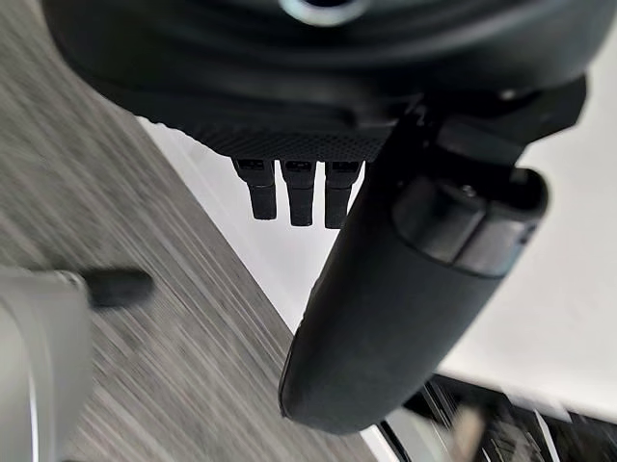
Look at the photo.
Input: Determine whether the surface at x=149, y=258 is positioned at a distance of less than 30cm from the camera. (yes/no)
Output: no
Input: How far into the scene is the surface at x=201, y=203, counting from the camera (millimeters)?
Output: 626mm or so.
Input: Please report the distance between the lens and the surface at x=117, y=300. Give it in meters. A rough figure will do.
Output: 0.51m or so.
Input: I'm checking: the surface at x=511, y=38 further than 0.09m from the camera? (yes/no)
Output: no
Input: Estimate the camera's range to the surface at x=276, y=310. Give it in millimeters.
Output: Somewhere near 736mm.
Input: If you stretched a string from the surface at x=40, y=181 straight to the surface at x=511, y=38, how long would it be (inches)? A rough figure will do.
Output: I get 26in.
